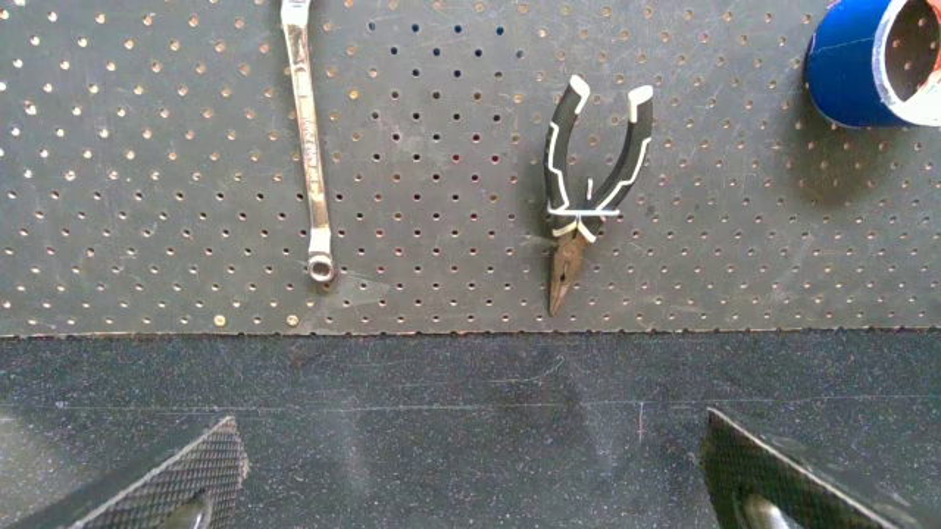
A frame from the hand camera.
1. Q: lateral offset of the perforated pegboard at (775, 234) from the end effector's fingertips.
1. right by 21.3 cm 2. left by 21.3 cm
1
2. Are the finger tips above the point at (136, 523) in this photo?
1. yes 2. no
1
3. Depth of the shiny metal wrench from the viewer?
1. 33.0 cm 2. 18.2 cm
1
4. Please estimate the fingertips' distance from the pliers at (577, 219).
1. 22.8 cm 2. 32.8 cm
1
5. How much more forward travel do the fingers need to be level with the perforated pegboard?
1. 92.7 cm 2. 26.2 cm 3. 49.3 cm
2
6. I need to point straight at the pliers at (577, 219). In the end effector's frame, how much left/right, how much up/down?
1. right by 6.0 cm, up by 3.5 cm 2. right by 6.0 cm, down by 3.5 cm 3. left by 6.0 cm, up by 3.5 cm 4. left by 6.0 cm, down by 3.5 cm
2
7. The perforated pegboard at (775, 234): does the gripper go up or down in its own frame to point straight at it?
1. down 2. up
1
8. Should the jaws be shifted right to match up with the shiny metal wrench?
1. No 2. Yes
1
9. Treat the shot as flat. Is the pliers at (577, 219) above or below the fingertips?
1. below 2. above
2
